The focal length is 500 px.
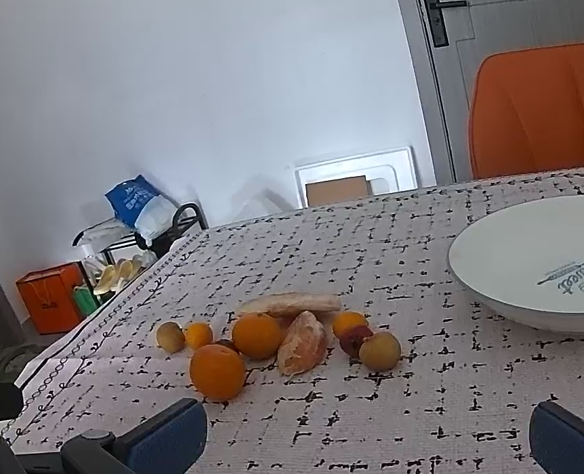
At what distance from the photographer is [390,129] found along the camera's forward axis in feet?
6.00

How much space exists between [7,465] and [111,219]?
2.32 meters

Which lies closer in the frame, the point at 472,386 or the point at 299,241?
the point at 472,386

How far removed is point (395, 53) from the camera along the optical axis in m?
1.71

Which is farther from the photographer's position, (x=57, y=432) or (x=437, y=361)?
(x=57, y=432)

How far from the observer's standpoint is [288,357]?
1.172 feet

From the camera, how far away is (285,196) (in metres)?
2.05

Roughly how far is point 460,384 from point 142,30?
2.07 metres

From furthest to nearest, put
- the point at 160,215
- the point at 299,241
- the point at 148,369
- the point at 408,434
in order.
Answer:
the point at 160,215 > the point at 299,241 > the point at 148,369 > the point at 408,434

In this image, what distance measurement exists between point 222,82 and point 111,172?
0.71 m

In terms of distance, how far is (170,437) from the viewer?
110mm

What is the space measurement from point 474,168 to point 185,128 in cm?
153.0

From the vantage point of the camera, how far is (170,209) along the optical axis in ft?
6.97

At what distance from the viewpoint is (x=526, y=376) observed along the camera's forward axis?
0.894 ft

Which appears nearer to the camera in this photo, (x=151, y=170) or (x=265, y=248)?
(x=265, y=248)

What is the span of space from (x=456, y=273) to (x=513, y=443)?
0.14 m

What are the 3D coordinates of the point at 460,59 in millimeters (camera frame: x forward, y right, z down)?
(1643, 572, -638)

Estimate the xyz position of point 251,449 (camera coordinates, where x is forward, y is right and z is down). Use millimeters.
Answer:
(289, -28, 128)

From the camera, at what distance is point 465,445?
239 mm

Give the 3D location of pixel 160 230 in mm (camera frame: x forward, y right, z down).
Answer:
(2050, -546, -33)

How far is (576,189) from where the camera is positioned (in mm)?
500

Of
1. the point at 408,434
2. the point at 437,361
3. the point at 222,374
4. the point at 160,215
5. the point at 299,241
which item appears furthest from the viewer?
the point at 160,215

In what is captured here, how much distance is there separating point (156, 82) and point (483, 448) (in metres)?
2.07
